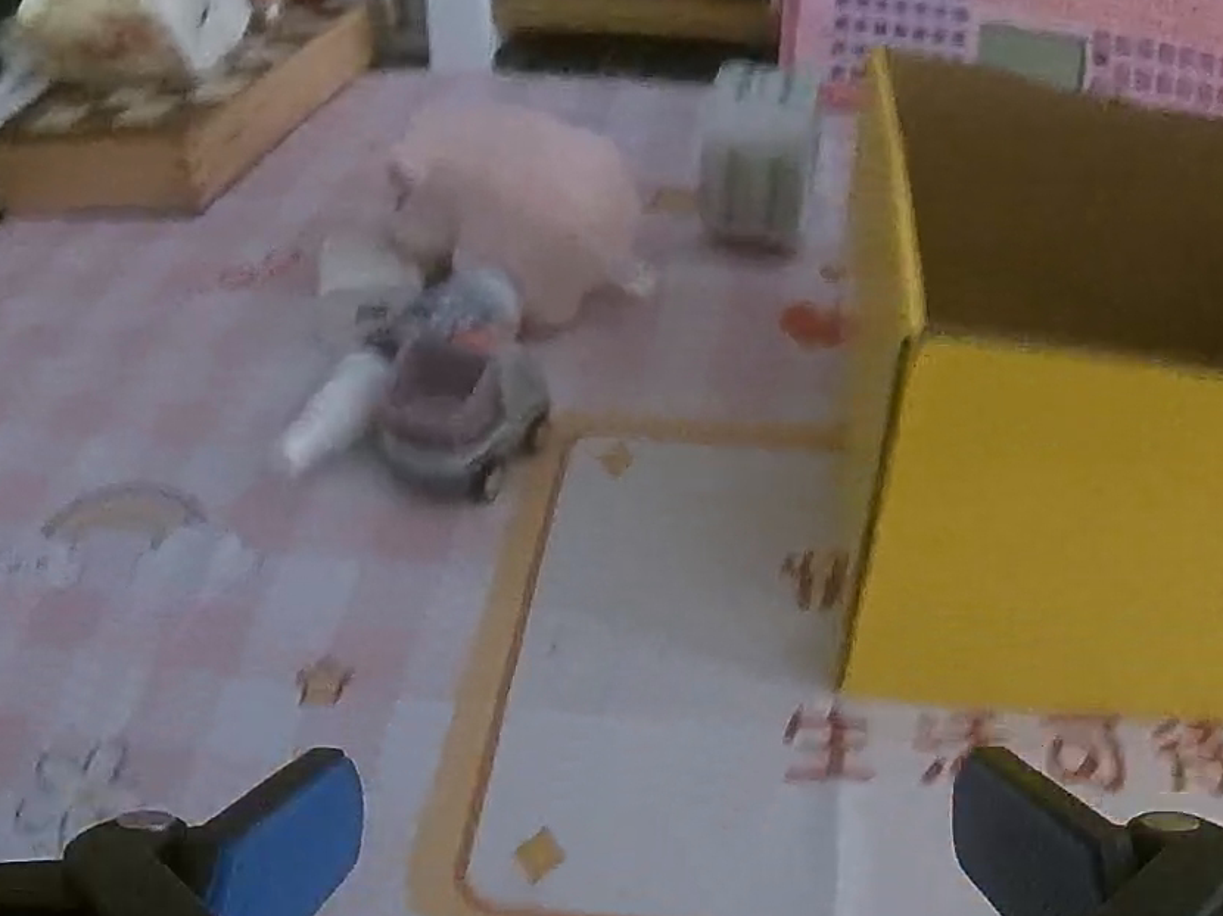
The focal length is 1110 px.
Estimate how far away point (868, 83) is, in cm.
37.2
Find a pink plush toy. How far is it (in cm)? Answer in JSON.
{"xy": [528, 196], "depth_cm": 40.9}
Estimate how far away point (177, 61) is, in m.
0.558
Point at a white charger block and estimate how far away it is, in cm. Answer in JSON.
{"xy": [758, 130], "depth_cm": 44.8}
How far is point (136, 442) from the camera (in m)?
0.387
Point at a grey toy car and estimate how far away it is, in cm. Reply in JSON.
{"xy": [463, 408], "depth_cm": 34.3}
